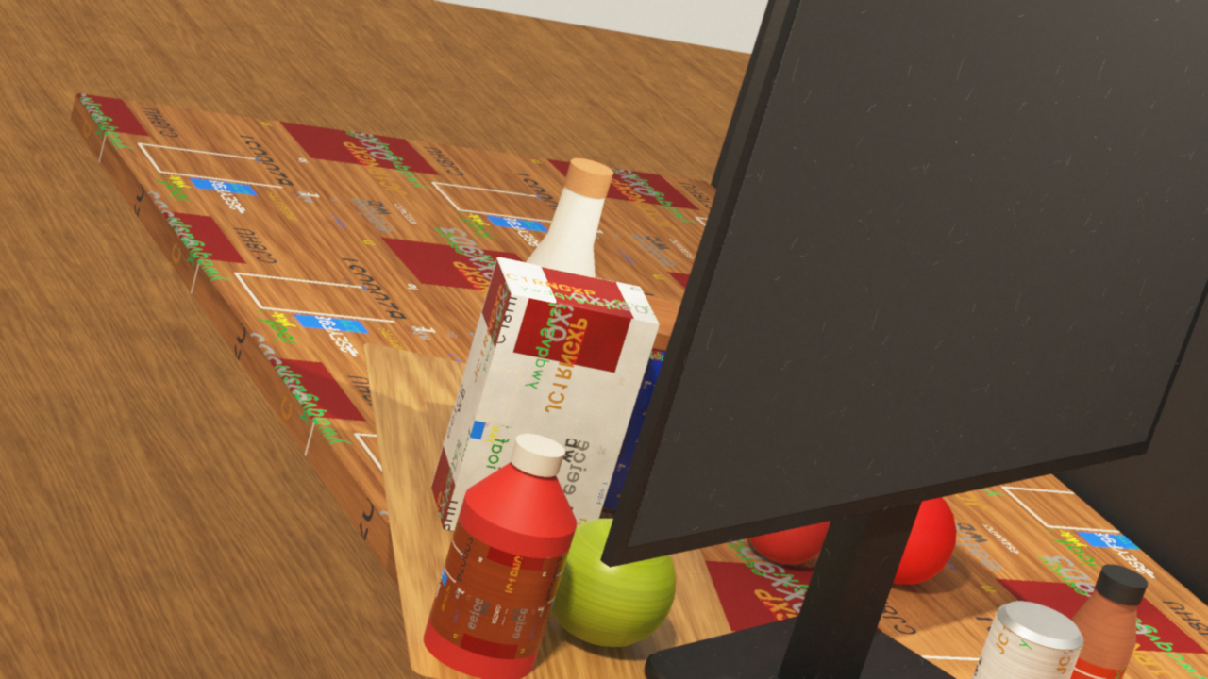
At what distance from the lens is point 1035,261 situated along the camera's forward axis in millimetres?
1657

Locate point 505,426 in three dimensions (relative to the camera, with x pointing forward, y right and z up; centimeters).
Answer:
(178.8, -6.4, -5.7)

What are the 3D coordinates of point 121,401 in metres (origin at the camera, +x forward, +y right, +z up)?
(3.861, -0.680, -0.087)

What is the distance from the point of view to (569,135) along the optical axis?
5.82 meters

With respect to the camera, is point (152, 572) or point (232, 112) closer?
point (152, 572)

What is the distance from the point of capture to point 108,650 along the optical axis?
3.19 m

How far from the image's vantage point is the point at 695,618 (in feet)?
5.88

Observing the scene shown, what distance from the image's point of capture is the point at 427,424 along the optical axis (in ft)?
6.46

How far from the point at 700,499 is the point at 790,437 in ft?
0.24

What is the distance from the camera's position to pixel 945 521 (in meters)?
1.92

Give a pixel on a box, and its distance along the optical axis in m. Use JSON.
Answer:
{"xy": [547, 381], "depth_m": 1.781}

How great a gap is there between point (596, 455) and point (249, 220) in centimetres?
57.5

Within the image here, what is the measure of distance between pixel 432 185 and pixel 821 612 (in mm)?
916

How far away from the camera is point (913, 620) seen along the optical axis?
1892mm

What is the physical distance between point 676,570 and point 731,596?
0.04 meters

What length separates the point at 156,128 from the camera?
243.0 cm

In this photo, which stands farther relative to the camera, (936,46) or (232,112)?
(232,112)

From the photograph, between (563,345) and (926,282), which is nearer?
(926,282)
